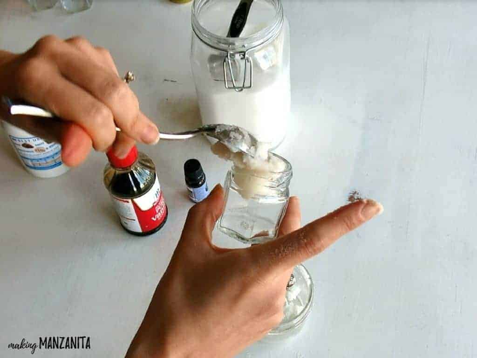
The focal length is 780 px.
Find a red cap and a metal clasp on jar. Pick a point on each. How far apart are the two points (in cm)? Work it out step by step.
Red cap: at (124, 160), depth ≈ 79.1 cm
Metal clasp on jar: at (231, 72), depth ≈ 82.9 cm
Difference across the image ≈ 14.4 cm
Depth difference = 82.9 − 79.1 = 3.8 cm
Straight-line distance = √(difference across the image² + depth difference²) = √(14.4² + 3.8²) = 14.9 cm
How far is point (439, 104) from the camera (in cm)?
95.5
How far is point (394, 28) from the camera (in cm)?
103.4
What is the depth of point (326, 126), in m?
0.950
